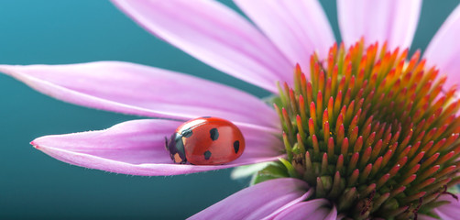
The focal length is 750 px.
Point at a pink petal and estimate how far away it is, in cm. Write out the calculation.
Location: (145, 148)
Edge pixels: (31, 143), (280, 150)
Size in the image = √((280 − 31)² + (150 − 143)²) = 249 px
True size ≈ 2.1 cm
Distance from the camera = focal length × true size ÷ size in the image = 750 × 2.1 ÷ 249 = 6.3 cm
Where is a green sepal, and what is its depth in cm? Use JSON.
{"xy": [270, 173], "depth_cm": 6.6}
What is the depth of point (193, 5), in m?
0.075
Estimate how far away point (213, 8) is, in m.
0.076
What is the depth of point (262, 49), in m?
0.079
